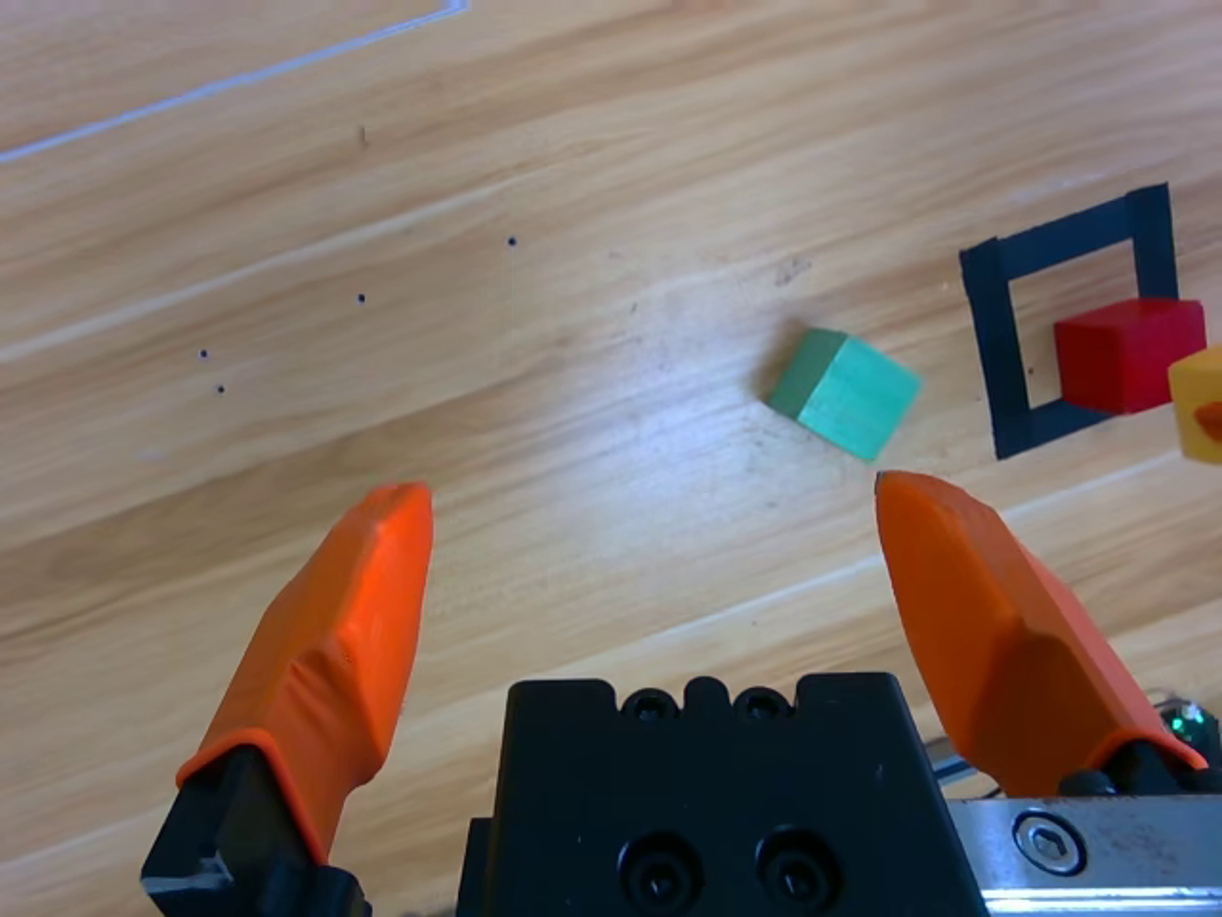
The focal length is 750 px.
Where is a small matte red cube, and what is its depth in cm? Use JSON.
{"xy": [1117, 352], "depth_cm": 31.4}
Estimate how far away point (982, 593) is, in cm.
10.0
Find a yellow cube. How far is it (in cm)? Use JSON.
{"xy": [1198, 373], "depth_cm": 27.8}
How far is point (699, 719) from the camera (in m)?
0.076
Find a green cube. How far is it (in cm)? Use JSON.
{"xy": [842, 390], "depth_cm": 30.3}
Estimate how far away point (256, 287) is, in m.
0.308
